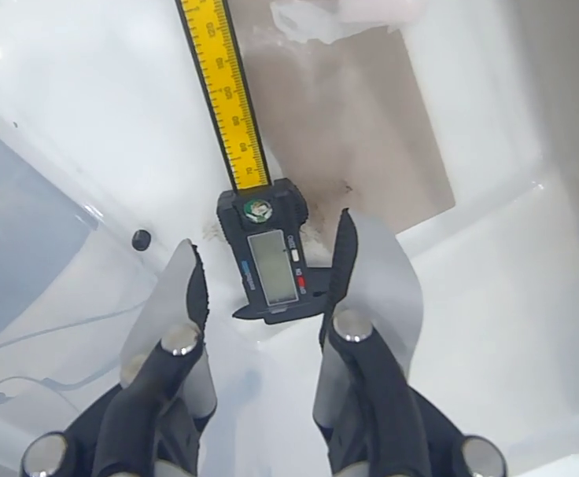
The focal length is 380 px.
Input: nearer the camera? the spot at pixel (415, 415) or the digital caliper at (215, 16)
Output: The spot at pixel (415, 415) is the nearer one.
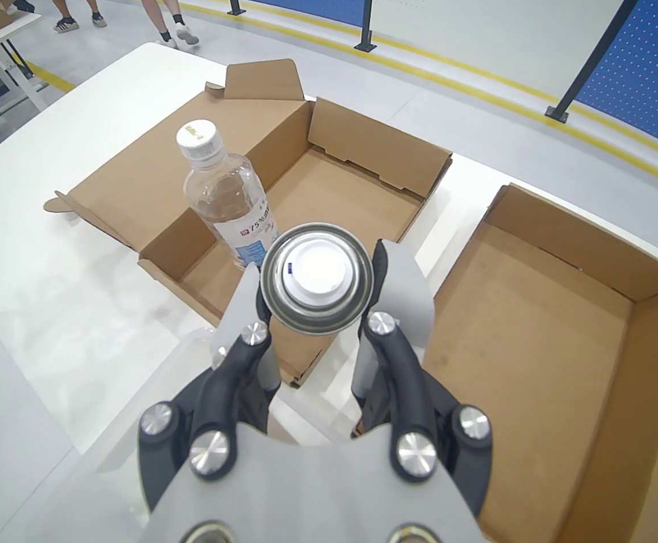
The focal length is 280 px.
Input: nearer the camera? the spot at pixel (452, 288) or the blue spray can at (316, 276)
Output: The blue spray can at (316, 276) is the nearer one.
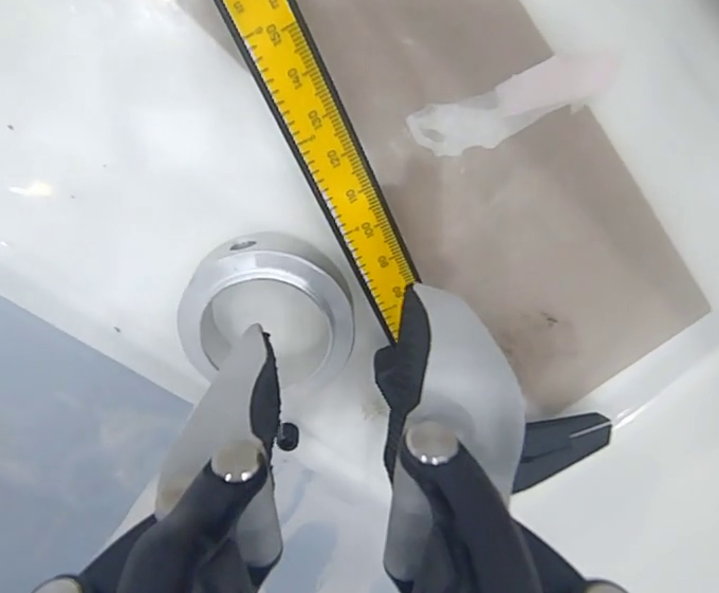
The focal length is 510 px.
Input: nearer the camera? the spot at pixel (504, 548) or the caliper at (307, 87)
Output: The spot at pixel (504, 548) is the nearer one.
